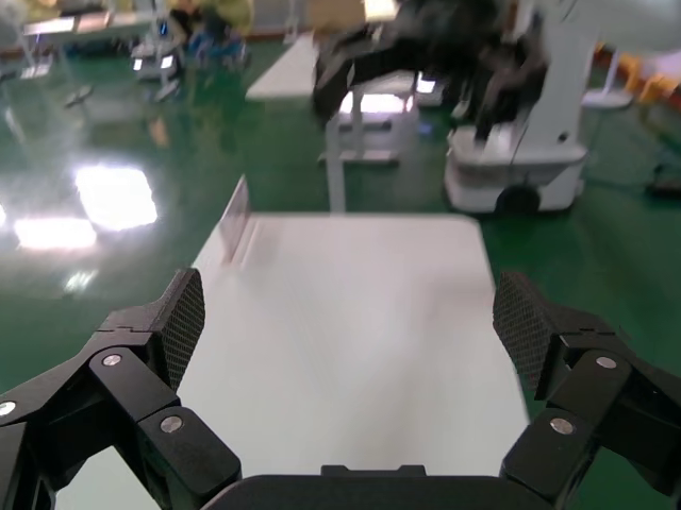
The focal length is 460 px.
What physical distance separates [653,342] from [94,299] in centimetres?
174.1

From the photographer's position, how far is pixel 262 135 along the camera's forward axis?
276.7cm

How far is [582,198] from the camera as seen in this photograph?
1833 millimetres

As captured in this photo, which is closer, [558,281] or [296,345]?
[296,345]

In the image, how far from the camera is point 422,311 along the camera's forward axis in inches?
28.69

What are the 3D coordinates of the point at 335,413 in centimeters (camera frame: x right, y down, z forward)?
(-0.7, 19.9, 57.7)

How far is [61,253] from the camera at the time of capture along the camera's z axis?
1811 mm

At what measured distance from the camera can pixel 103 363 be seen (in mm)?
102

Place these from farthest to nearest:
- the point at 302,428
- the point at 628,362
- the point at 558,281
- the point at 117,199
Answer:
the point at 117,199 → the point at 558,281 → the point at 302,428 → the point at 628,362

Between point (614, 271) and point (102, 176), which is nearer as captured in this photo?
point (614, 271)

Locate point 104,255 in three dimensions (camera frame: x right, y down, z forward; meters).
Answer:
(-0.943, 0.002, 1.806)

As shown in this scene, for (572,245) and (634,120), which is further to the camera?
(634,120)

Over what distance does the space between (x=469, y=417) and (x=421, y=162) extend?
1.824 m

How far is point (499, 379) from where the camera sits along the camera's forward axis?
2.063 ft

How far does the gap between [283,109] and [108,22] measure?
170.5 centimetres

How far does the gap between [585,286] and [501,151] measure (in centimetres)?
54.0

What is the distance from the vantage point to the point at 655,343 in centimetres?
124.1

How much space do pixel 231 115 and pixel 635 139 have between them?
2.295m

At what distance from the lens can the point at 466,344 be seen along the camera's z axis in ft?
2.225

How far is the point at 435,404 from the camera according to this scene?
0.595 m

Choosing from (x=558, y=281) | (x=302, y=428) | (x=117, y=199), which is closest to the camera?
(x=302, y=428)

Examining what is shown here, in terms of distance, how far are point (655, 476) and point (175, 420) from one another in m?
0.104

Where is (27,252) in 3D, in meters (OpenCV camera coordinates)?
(-1.272, -0.011, 1.815)
